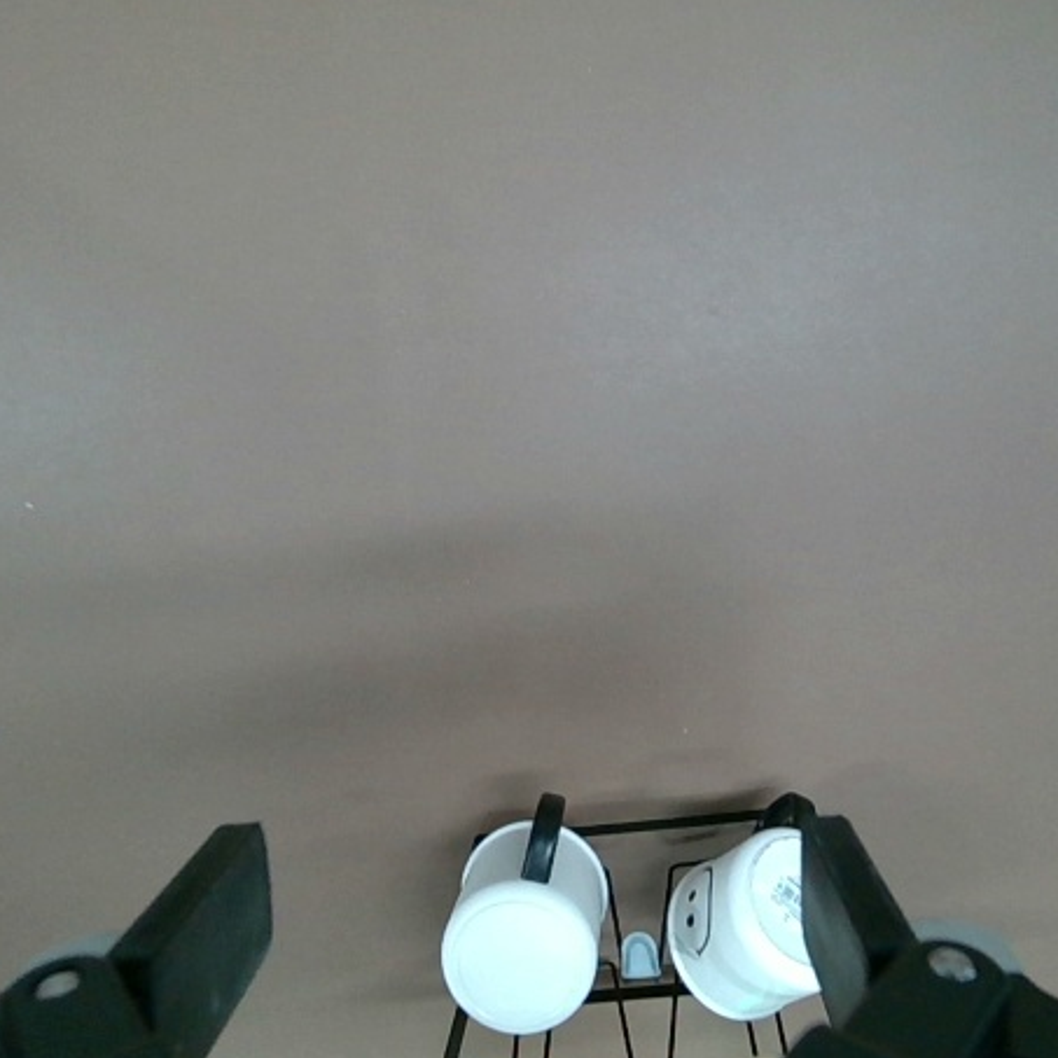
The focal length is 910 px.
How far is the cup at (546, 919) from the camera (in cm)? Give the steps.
Physical size: about 8.0 cm
Endpoints: (462, 893), (598, 935)
Apparent size = sqrt((598 - 462)^2 + (935 - 893)^2) = 142 px
Distance = focal length * physical size / apparent size = 910 * 8.0 / 142 = 51.3 cm
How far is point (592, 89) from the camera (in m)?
0.579
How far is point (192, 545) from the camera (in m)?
0.627
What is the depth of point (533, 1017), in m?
0.495
